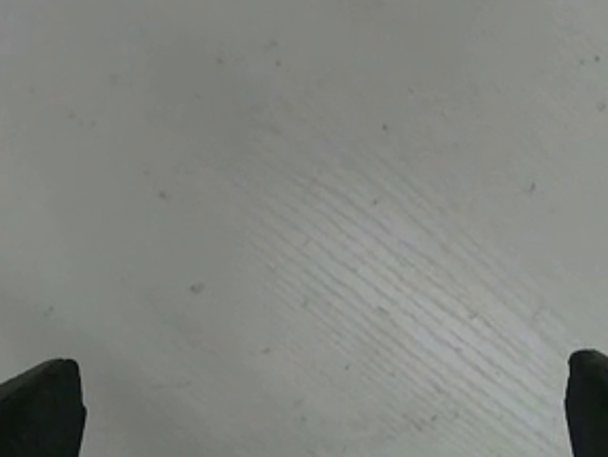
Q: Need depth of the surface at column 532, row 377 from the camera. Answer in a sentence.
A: That's 30.3 cm.
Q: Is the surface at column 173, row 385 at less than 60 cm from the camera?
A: Yes
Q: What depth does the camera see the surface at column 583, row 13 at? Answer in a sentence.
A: It's roughly 32.6 cm from the lens.
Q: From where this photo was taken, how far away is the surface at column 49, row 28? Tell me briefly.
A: Around 30.3 cm.
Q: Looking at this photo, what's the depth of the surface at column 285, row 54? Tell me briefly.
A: 31.0 cm, roughly.
